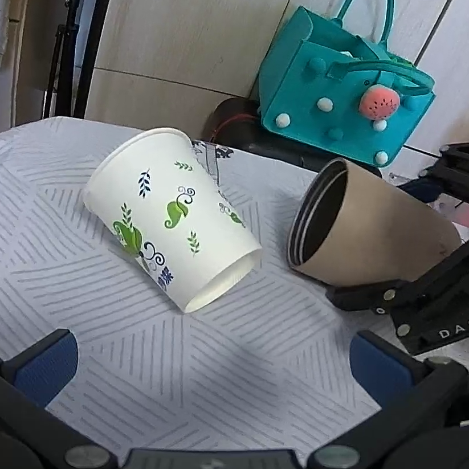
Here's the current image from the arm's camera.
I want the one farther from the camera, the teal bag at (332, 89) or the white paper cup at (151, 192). The teal bag is further away.
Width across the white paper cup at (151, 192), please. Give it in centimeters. My estimate is 5.7 centimeters.
